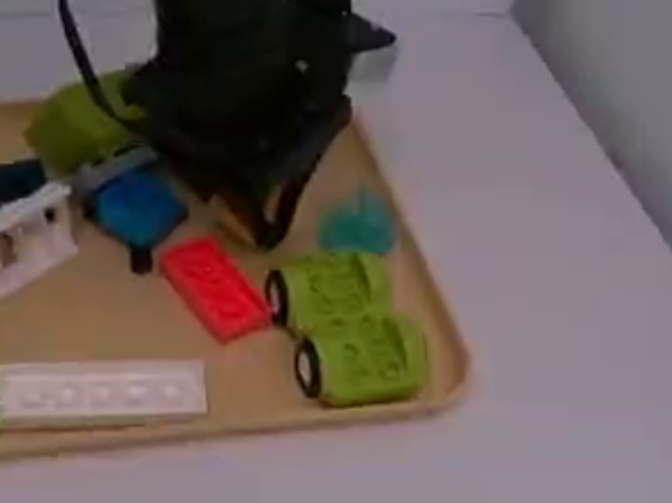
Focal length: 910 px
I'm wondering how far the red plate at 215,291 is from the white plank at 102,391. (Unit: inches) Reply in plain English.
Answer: 3.4in
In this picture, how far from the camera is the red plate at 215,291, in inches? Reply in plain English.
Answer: The camera is 18.5in from the red plate at 215,291.
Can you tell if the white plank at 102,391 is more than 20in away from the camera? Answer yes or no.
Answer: No.
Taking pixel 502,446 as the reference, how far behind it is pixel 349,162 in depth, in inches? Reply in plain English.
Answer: Roughly 5.7in farther from the camera.
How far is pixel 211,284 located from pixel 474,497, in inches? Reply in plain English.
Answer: That's roughly 6.7in.
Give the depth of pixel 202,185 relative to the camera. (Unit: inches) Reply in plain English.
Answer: I'd say 19.2in.
